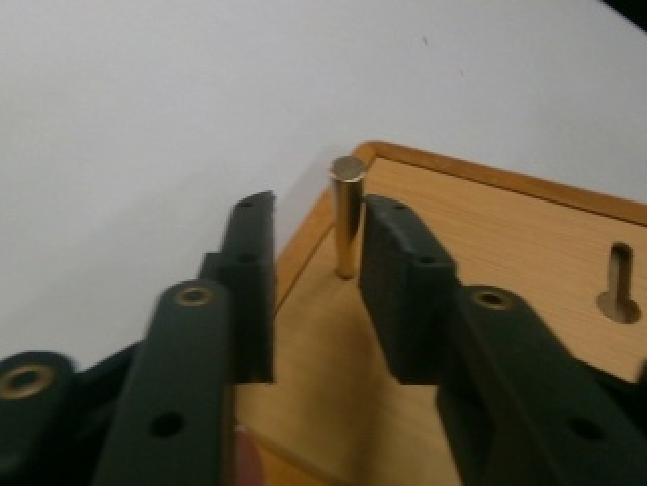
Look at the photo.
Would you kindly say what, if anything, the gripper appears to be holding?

It doesn't appear to be holding anything.

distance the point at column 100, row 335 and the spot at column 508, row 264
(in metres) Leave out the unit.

0.125

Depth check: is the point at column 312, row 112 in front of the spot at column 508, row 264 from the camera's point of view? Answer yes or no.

no

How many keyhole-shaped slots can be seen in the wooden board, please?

One.

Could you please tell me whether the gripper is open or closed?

It is open.

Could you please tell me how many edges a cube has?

Twelve.

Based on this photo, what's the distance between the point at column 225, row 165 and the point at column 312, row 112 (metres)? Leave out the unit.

0.049

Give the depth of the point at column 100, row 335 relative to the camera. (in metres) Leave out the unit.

0.115

